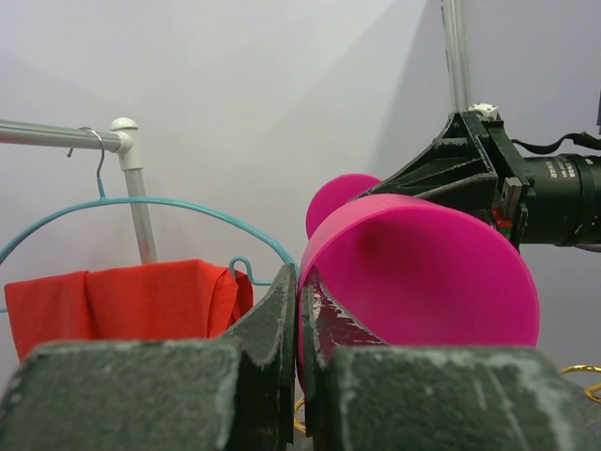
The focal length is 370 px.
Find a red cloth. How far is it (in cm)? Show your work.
Pixel: (191, 298)
Opposite edges: (10, 320), (251, 292)
Size in pixels = √((251 - 10)² + (320 - 292)²) = 243 px
Physical size ≈ 26.8 cm
Distance = focal length × physical size / size in pixels = 370 × 26.8 / 243 = 40.8 cm
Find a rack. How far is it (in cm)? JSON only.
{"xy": [119, 141], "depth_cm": 43.6}
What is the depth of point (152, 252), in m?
0.469
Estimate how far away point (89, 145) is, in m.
0.395
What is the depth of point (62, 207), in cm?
52.9
